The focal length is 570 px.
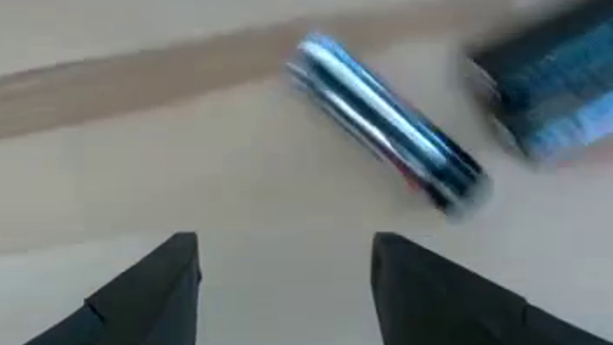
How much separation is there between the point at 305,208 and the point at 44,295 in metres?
0.07

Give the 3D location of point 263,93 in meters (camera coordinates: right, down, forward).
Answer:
(-0.010, -0.019, 0.132)

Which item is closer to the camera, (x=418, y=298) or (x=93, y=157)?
(x=418, y=298)

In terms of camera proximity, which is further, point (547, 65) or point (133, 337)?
point (547, 65)

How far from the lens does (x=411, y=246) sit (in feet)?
0.32

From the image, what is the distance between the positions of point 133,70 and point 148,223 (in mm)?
39

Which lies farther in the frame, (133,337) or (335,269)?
(335,269)

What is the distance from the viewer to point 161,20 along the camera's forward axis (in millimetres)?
126

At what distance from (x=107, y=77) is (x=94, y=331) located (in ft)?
0.27

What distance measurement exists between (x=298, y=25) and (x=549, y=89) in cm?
5.6

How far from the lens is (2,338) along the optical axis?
0.15 meters

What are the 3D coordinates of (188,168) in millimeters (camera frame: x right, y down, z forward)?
(-29, -1, 136)

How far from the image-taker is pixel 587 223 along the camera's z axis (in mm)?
144

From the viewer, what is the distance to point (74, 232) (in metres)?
0.14

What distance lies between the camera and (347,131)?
0.444ft

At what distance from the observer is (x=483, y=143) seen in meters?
0.14

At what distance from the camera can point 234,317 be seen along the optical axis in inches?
5.79

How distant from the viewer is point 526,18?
0.13 meters

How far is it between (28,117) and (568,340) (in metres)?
0.12

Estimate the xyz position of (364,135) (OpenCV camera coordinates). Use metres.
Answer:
(0.013, -0.009, 0.136)
